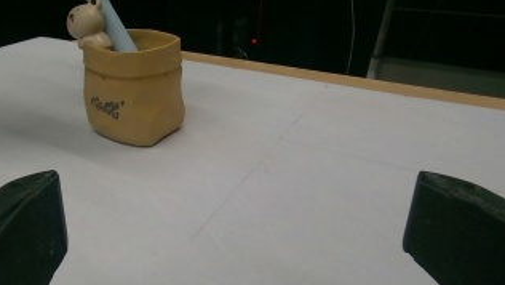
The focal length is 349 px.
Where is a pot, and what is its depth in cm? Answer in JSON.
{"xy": [133, 89], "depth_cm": 25.5}
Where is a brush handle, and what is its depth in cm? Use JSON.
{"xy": [111, 20], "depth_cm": 26.3}
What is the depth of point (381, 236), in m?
0.194
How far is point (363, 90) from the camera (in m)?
0.374
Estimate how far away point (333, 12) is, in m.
1.476
